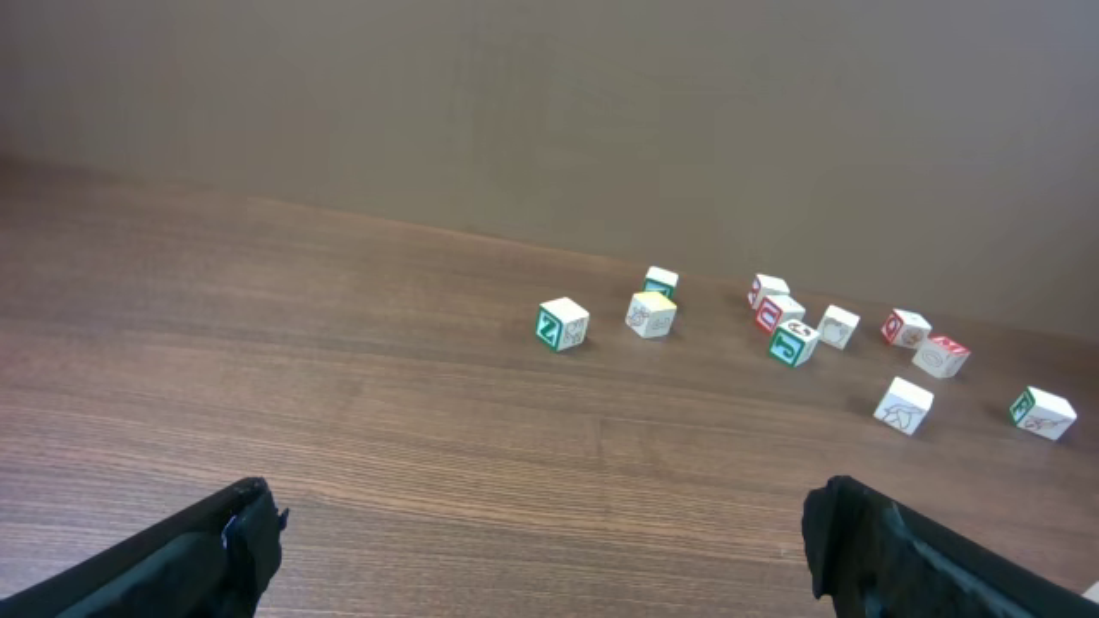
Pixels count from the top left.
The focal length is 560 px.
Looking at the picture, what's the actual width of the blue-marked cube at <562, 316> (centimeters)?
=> approximately 4.1 centimetres
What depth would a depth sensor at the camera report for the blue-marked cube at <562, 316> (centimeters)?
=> approximately 44.5 centimetres
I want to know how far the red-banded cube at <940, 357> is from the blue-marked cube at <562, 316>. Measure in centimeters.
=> approximately 38.5 centimetres
